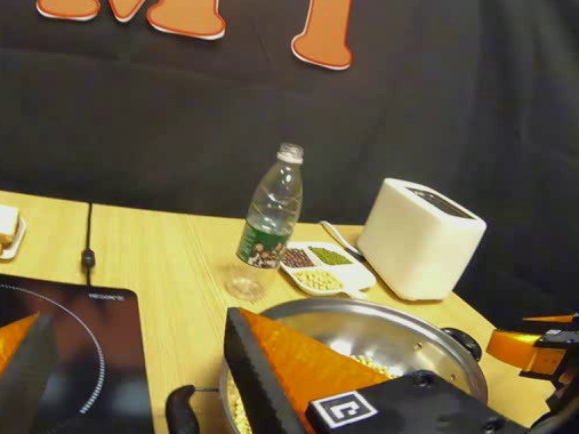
How far does the camera sit from point (366, 32)? Tell me briefly. -> Depth: 29.2 inches.
is point (145, 404) behind point (37, 119) depth-wise -> no
Check whether the distance from the camera to point (380, 310) exceeds 10 inches. -> yes
what's the real distance point (152, 121) to point (145, 404)
Tell me briefly. -> It comes to 22.3 inches.
Need depth of point (56, 399) from the camera. Tell me briefly. -> Maybe 7.4 inches.
What's the spatial distance between point (366, 32) and point (380, 310)? Tell me briefly. -> Looks like 26.6 inches.
Tell me how far into the scene point (152, 121) sits, measured from the camera. Tell me briefly. -> 24.5 inches from the camera.
Could you estimate how far point (391, 265) is from the camera? Tell me briefly. -> Close to 22.1 inches.
